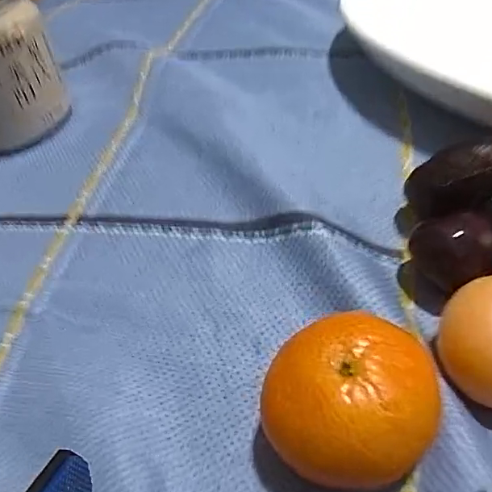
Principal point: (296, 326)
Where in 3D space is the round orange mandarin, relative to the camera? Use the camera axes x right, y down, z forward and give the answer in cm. [1.3, 1.9, 11.2]
